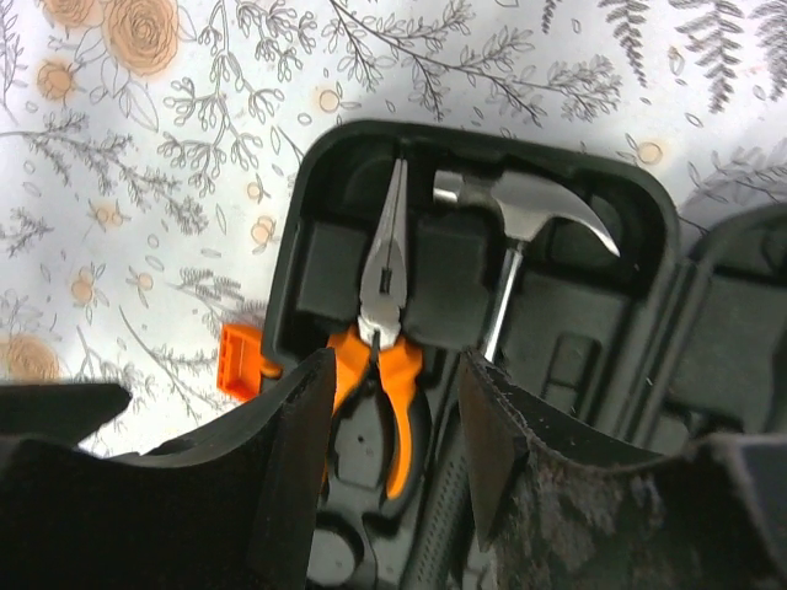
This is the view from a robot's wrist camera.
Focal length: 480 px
Operator: Would shifting the gripper to the left, as the camera sees it, shrink its sideways misalignment with the hammer at pixel (525, 199)?
(A) yes (B) no
Robot: B
Operator: After the wrist spins the camera half a turn around its viewing axis, where would the hammer at pixel (525, 199) be relative to the small orange latch at pixel (241, 371): right or left?
(A) left (B) right
Robot: A
Operator: If tape were laid horizontally from the left edge of the picture, which would it reach only using more tape, the small orange latch at pixel (241, 371) or the pliers at pixel (373, 341)?
(A) the pliers (B) the small orange latch
Robot: A
